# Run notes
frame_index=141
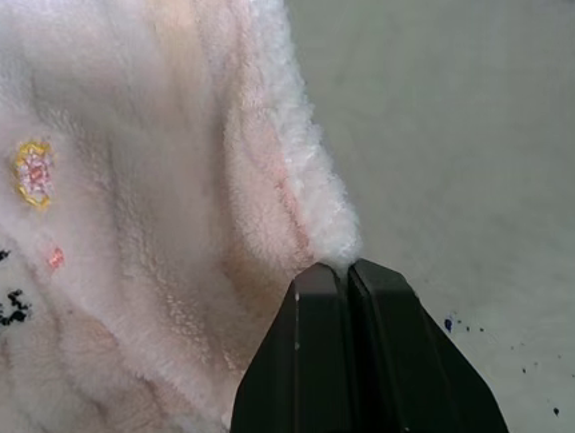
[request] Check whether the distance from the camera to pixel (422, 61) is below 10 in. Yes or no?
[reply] yes
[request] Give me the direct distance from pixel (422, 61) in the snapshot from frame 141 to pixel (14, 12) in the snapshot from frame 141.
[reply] 4.2 in
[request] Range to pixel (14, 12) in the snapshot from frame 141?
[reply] 4.8 in
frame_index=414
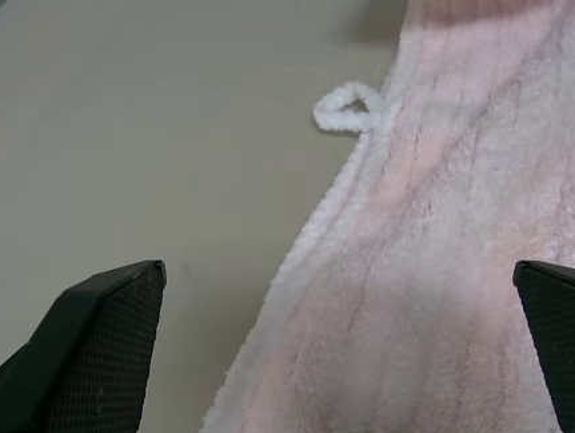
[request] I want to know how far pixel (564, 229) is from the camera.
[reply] 7.2 in
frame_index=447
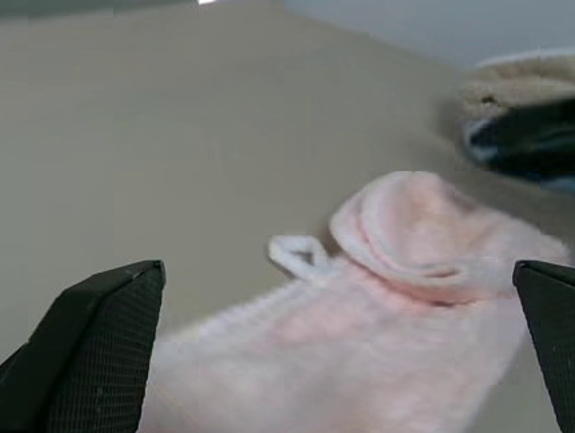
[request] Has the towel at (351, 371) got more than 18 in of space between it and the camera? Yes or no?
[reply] no
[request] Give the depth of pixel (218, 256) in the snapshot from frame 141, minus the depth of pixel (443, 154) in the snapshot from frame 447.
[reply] -14.8 in
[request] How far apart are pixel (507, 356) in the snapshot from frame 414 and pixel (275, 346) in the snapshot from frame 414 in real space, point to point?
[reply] 3.2 in
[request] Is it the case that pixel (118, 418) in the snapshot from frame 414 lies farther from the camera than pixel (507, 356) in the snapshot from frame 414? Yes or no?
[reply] no
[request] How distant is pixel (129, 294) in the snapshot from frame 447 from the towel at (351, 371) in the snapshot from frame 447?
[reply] 6.4 in
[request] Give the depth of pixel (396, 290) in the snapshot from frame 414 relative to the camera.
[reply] 7.3 in
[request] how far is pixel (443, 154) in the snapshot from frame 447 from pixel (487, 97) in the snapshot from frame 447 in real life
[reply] 2.4 in
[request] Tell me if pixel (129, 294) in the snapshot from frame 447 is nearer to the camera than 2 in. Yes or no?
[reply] no
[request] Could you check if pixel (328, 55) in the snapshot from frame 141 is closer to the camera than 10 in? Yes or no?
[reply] yes
